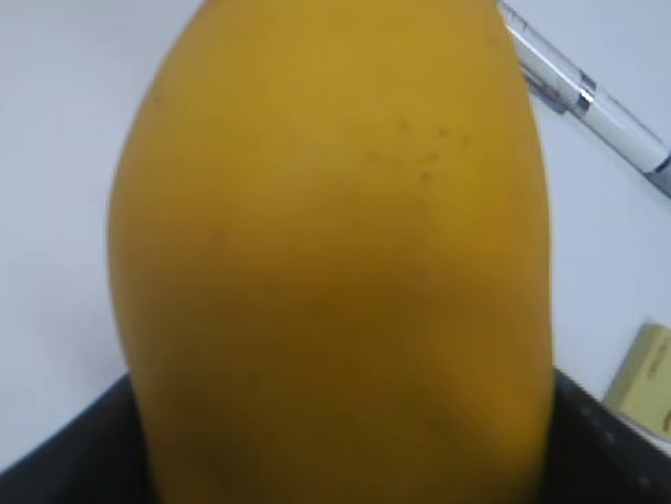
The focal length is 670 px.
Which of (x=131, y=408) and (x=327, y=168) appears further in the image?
(x=131, y=408)

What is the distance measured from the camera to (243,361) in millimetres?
81

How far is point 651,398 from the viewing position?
0.710ft

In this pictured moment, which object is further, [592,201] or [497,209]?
[592,201]

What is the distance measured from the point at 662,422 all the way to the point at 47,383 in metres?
0.189

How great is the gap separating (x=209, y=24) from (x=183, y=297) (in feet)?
0.119

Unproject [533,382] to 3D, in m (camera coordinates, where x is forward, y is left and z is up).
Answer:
(0.092, -0.027, -0.017)

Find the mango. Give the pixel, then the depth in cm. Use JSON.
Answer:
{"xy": [335, 282], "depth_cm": 7.8}

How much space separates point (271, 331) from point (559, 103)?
174mm

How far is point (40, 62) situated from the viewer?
202 mm

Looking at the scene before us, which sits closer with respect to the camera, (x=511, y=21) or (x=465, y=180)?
(x=465, y=180)

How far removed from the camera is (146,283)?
0.280 ft

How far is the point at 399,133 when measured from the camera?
7.8 centimetres

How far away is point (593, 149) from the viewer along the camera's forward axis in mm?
227

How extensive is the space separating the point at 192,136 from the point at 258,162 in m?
0.010

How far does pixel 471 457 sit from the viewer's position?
86 millimetres

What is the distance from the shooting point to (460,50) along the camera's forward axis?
0.083m

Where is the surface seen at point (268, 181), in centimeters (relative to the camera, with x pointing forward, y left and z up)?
(7.8, 0.8, 0.8)
